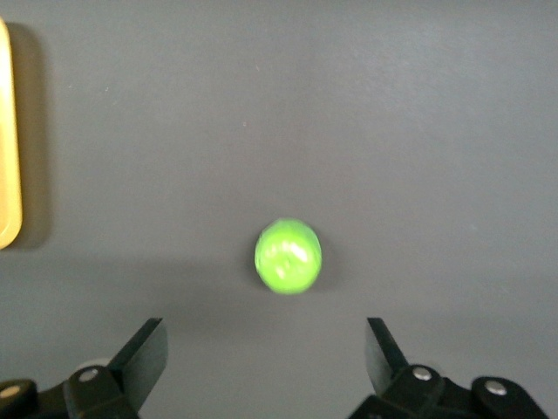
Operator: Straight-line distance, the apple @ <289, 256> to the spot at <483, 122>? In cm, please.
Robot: 26.5 centimetres.
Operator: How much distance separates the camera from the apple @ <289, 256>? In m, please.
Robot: 0.334 metres.
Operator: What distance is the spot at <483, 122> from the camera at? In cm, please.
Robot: 37.5 centimetres.
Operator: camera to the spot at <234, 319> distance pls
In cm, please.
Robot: 41.2 centimetres.
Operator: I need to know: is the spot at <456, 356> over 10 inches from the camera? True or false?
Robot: True.
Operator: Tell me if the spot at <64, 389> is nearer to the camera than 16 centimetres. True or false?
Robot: True.
